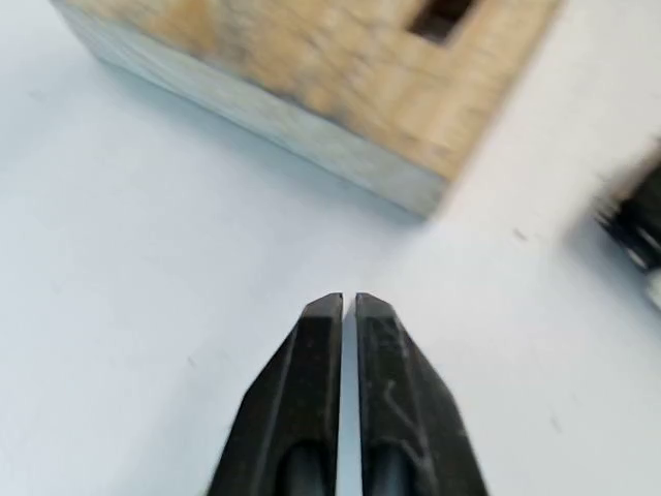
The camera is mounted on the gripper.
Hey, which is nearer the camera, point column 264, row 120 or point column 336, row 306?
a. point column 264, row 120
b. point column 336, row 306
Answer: b.
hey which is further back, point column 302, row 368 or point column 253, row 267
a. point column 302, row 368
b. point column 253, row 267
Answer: b.
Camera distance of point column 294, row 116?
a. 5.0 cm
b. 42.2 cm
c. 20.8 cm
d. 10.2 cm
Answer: d.
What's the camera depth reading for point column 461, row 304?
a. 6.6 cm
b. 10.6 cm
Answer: b.
